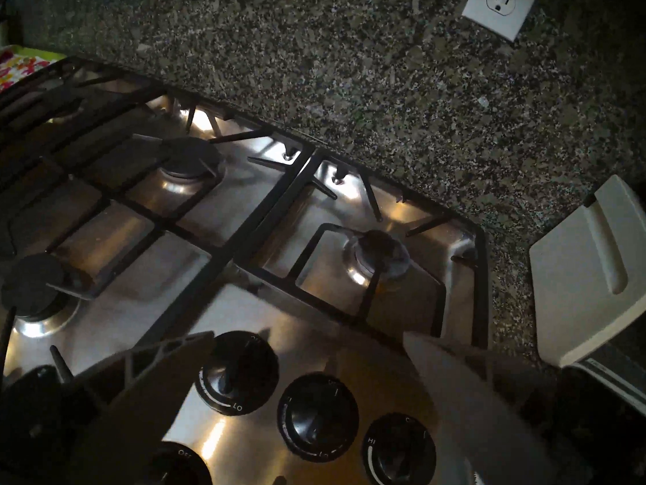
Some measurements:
How wide is one of the black knobs where the fingers would close on it, in cm? Tell me briefly.
My estimate is 6.6 cm.
Estimate depth: the black knobs. (Unit: cm) Tell me briefly.
20.5 cm, roughly.
